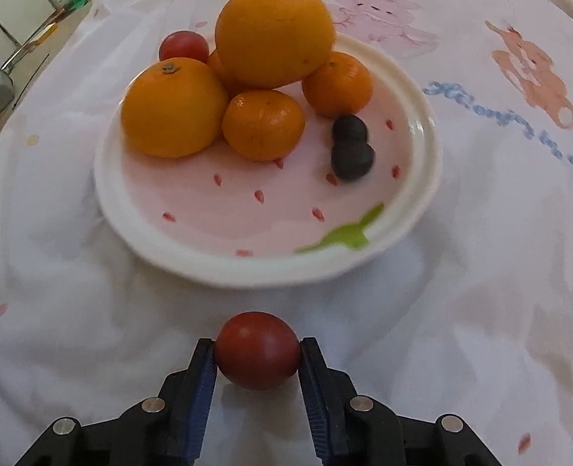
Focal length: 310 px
<question>Would you say the red tomato @ x=257, y=349 is behind the point at x=14, y=271, depth-wise, from the camera's view? Write 1 for yes and 0 for no.</question>
<answer>0</answer>
<question>Camera distance of the pink oval plate @ x=230, y=208, in cm?</question>
<answer>Approx. 16.5 centimetres</answer>
<question>am i right that the point at x=361, y=133 is further from camera than the point at x=160, y=302
Write 1 for yes and 0 for no.</question>
<answer>1</answer>
<question>How far is the red tomato @ x=257, y=349 away from the point at x=361, y=133, in cm?</question>
<answer>Approx. 13.1 centimetres</answer>
